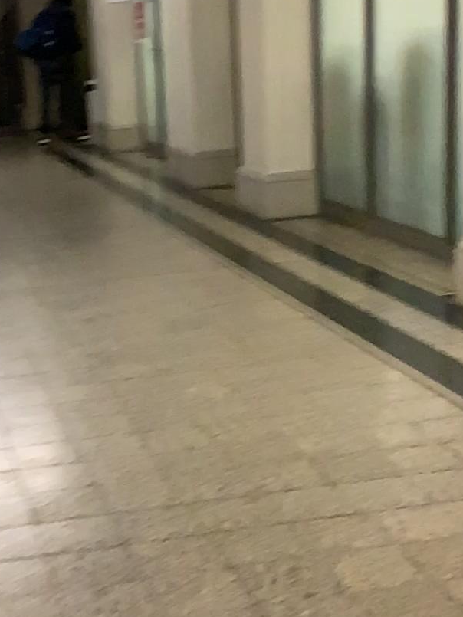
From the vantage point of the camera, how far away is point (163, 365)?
445 centimetres

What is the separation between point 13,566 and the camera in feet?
9.31

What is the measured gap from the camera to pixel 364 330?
4798mm

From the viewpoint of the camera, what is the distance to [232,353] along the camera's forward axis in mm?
4571

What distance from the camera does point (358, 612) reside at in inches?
103

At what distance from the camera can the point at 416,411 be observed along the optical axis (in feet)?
12.7
